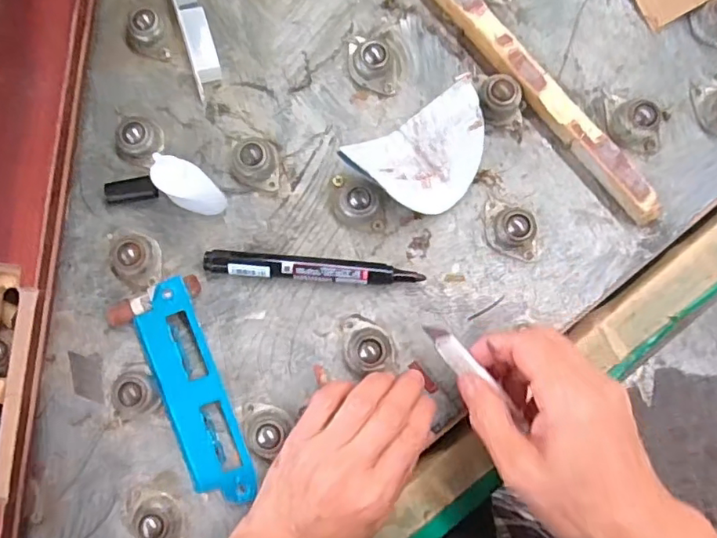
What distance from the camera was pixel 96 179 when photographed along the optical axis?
351mm

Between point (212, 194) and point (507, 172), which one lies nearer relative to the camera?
point (212, 194)

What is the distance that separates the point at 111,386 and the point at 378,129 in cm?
23.8

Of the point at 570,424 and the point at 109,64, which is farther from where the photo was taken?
the point at 109,64

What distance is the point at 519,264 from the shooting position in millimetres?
363

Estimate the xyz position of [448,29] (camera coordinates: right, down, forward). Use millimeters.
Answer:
(60, -162, 378)

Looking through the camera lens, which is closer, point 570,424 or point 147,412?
point 570,424

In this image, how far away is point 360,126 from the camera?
367 mm

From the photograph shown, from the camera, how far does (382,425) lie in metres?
0.300

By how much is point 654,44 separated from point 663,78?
0.025 metres

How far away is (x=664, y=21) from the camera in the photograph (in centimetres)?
38.5

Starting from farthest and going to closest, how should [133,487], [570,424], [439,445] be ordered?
[439,445]
[133,487]
[570,424]

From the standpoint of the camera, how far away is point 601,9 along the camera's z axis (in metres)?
0.389

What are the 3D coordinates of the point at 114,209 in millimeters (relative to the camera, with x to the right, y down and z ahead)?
(-161, -39, 349)

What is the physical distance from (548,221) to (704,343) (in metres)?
1.133

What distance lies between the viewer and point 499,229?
0.352 m

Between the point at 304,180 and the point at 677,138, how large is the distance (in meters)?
0.247

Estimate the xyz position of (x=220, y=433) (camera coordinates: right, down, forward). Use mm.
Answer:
(-86, 102, 335)

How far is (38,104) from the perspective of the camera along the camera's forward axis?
1.035 feet

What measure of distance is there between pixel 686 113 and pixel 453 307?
0.202 meters

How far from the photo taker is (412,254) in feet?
1.182

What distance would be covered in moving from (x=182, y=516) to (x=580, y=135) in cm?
34.3

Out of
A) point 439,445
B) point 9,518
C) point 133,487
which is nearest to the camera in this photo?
point 9,518
